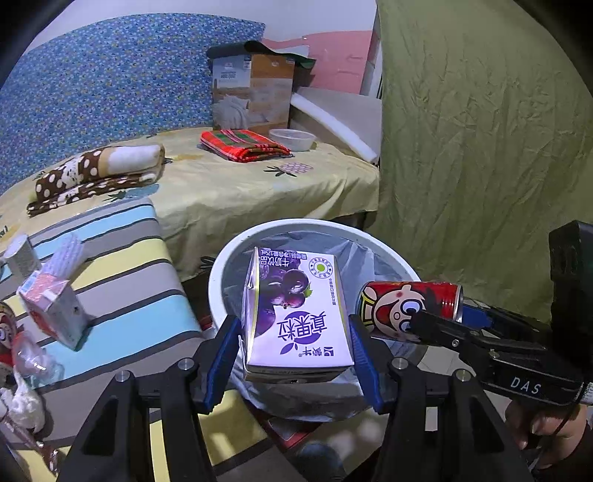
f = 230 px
How far do you reckon the spot at (219, 125) is from the white trash bin seen at (230, 260)? In centimeters, please.
=> around 129.6 cm
I want the depth gap: how far behind the purple milk carton seen at (297, 312) is the bed seen at (241, 185)? In centimeters, please.
=> around 47.4 cm
Would you say the white trash bin seen at (230, 260) lies more than 10 cm from where the camera is?
=> yes
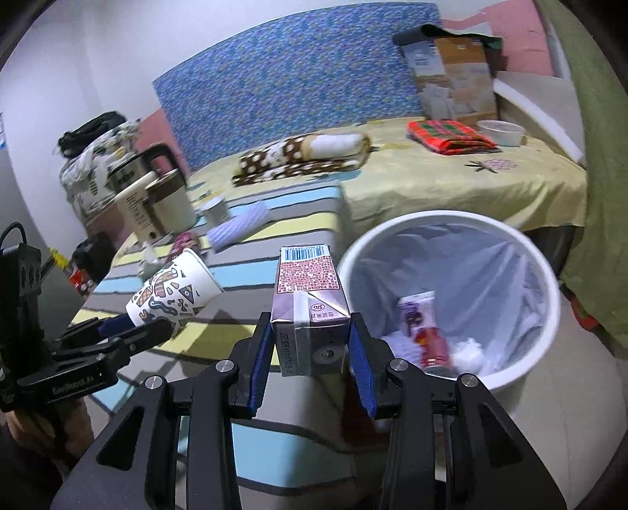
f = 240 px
How far do you reckon the strawberry milk carton seen at (309, 309) is from the spot at (302, 132)? In centimeters, please.
=> around 149.9 cm
I want the depth gap: how far behind the spot at (248, 411) is the spot at (424, 274)? In centimeters, please.
=> around 25.9 cm
Would you say the strawberry milk carton seen at (309, 309) lies more than 5 cm from where the camera is?
=> yes
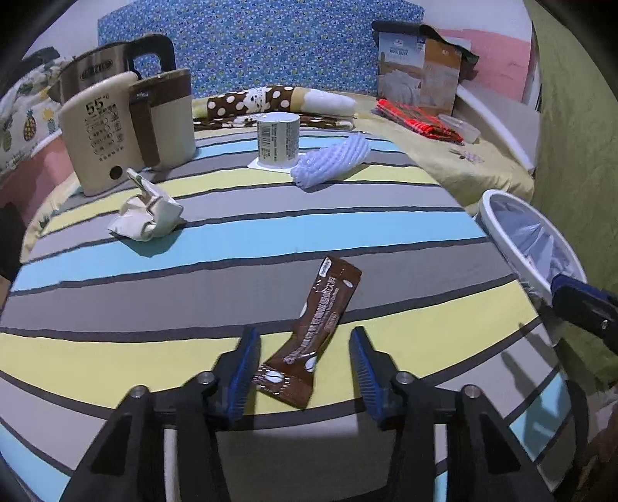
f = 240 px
How far do you reckon the spot at (206, 105) is from the long brown wrapper seen at (319, 332)? In centimeters, please.
=> around 73.7 cm
I want the depth gap: how far behind the long brown wrapper seen at (319, 332) is the spot at (319, 113)? In centimeters, please.
=> around 47.7 cm
Would you say the spot at (234, 144) lies more than 10 cm from where the camera is?
=> yes
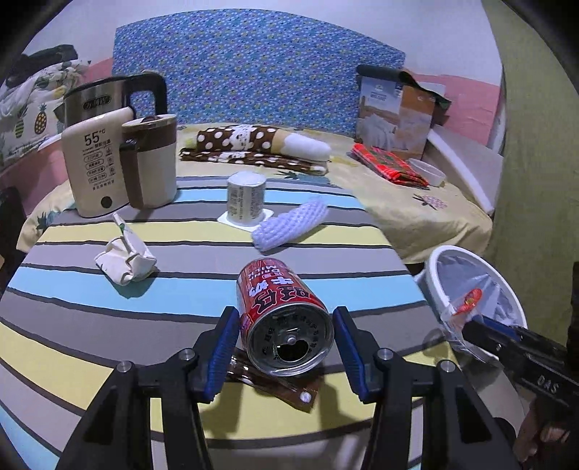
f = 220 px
How far do you reckon the jug seen at (158, 171) is from the red milk-drink can seen at (284, 317)? In centimeters, please.
=> around 28.3 cm
I want the depth gap: how far behind the red milk-drink can seen at (284, 317) is the bin seen at (434, 260)? In centimeters, please.
=> around 17.6 cm
Would you say the jug seen at (158, 171) lies more than 20 cm from where the camera is?
=> yes
